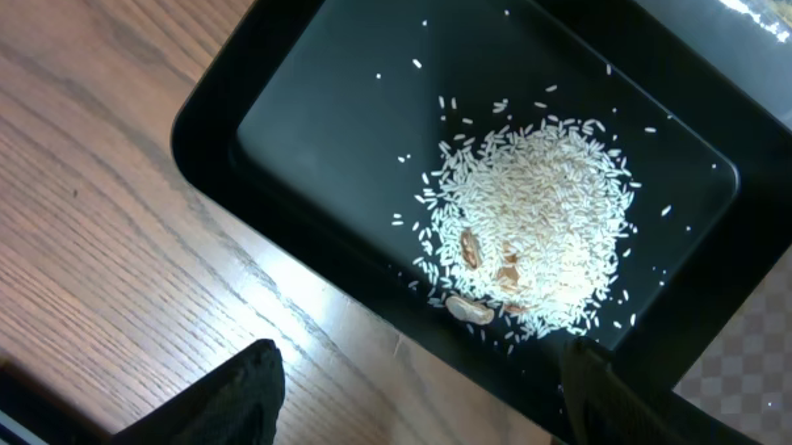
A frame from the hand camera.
the black tray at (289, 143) left-right offset relative to the gripper = 7.0cm to the left
end effector advance needed to reach the black tray = 15.1cm
vertical gripper jog to the black tray in wrist frame = 0.3cm up
